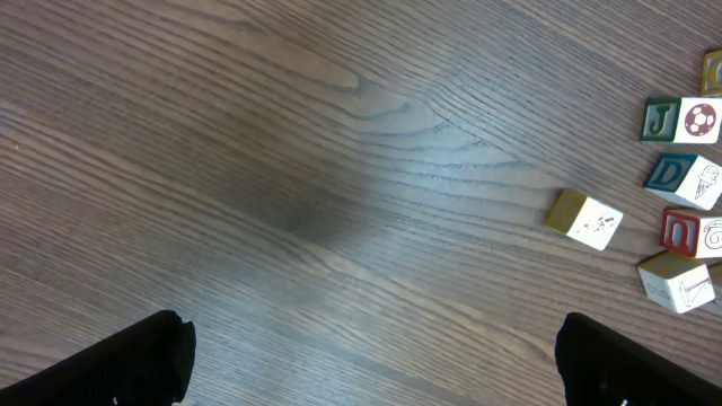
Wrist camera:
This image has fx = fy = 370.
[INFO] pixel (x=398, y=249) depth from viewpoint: 11.0 inches.
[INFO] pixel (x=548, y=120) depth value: 10.5 inches.
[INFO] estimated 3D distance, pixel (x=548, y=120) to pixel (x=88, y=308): 14.7 inches.
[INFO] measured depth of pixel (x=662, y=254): 11.4 inches.
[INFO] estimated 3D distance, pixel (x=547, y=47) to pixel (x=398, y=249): 7.1 inches.
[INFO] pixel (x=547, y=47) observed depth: 10.2 inches.
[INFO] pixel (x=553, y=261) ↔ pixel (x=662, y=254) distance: 3.5 inches.
